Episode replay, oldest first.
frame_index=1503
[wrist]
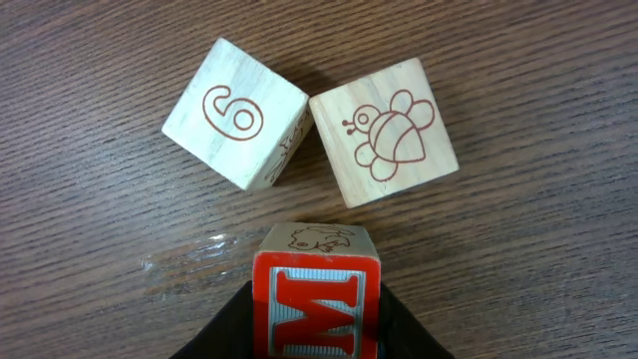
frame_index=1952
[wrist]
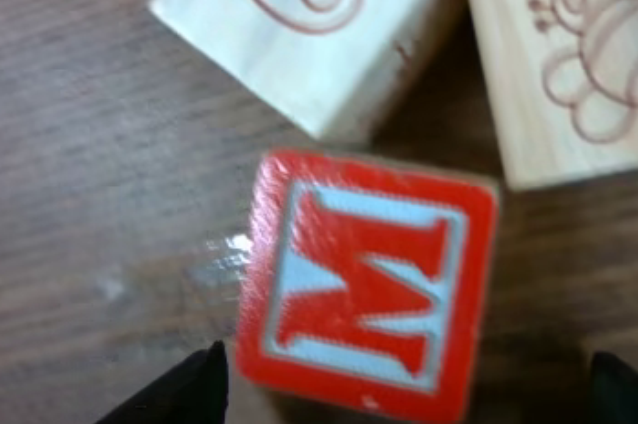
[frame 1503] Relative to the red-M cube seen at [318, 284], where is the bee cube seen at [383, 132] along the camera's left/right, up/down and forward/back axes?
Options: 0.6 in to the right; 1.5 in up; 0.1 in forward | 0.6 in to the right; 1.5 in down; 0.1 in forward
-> 0.6 in to the right; 1.5 in up; 0.1 in forward
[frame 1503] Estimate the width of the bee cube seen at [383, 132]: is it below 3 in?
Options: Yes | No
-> Yes
